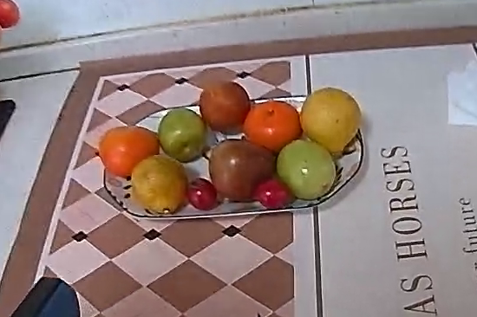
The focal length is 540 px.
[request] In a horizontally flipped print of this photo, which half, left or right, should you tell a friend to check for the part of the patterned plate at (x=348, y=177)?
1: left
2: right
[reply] 1: left
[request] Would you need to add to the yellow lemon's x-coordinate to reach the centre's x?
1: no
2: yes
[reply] 1: no
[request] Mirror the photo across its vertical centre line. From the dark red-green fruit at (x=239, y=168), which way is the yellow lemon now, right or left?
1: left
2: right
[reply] 1: left
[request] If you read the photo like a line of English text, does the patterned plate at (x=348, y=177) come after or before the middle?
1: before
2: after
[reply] 2: after
